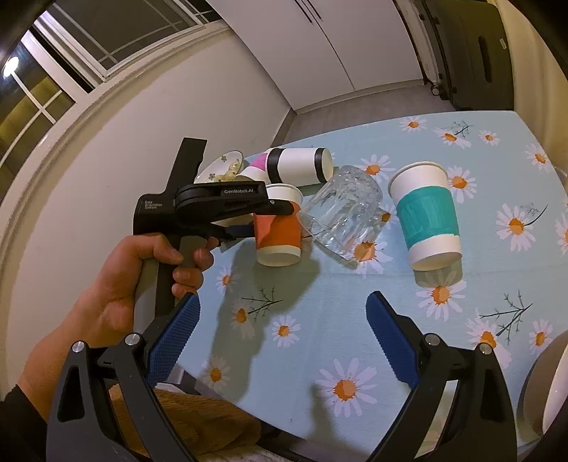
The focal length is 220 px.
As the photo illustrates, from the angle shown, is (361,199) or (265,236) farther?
(265,236)

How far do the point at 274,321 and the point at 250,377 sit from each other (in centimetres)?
8.3

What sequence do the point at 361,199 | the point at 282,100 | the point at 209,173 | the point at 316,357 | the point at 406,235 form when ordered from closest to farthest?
the point at 406,235 < the point at 316,357 < the point at 361,199 < the point at 209,173 < the point at 282,100

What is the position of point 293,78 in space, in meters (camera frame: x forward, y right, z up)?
(1.232, 0.081, 1.096)

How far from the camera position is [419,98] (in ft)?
2.971

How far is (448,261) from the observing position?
16.1 cm

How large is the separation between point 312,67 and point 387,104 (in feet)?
1.801

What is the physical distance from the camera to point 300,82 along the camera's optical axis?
125.1 cm

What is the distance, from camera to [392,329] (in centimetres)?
8.0

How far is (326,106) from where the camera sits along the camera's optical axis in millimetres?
1374

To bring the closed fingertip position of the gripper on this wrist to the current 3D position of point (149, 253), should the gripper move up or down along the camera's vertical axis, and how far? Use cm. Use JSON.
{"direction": "up", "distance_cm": 2.1}

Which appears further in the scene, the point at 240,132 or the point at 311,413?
the point at 240,132

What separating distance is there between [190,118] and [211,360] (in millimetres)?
964

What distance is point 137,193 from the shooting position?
0.655 m

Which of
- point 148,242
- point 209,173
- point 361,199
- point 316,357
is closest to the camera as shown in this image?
point 148,242

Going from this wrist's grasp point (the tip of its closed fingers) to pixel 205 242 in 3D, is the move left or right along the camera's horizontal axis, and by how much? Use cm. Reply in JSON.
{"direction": "left", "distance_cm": 8.0}

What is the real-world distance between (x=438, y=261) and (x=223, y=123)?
1.120m

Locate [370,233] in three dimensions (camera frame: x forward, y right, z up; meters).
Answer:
(0.253, 0.109, 0.003)

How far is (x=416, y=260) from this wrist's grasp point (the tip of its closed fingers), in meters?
0.126

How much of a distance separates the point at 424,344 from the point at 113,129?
3.039ft

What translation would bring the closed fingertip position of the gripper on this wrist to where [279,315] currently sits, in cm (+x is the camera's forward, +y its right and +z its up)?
(13.3, -0.3, -6.3)

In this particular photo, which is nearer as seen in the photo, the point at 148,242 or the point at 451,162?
the point at 148,242

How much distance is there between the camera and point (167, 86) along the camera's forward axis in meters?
0.704

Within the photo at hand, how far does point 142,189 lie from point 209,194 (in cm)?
67.4

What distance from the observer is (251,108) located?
116.6cm

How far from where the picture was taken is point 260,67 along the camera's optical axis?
1.216 metres

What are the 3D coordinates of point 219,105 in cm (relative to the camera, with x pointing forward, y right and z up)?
(96.3, -32.6, 68.0)
